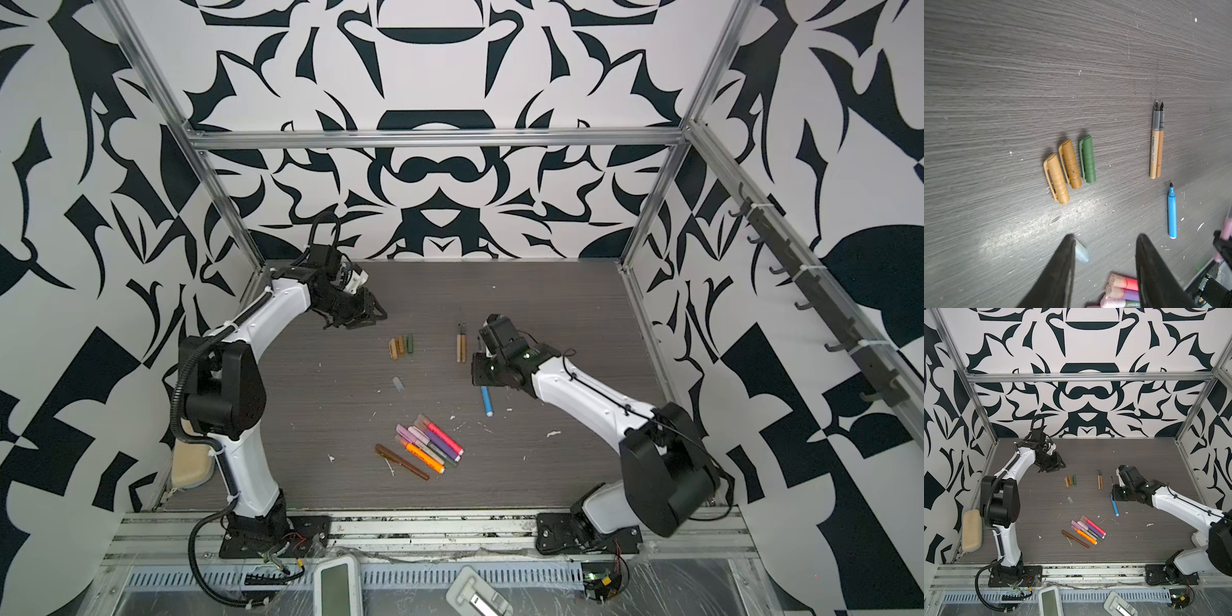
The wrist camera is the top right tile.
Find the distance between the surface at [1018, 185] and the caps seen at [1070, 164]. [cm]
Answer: I get 5.8 cm.
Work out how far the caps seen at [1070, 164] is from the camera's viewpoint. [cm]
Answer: The camera is 20.6 cm from the caps seen at [1070, 164].
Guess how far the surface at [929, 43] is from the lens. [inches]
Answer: Estimated at 5.8 in.
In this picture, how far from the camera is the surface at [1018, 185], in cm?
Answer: It's about 19.7 cm away.
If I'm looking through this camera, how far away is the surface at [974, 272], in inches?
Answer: The surface at [974, 272] sits about 7.7 in away.
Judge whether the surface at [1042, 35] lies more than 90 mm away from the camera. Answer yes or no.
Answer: Yes
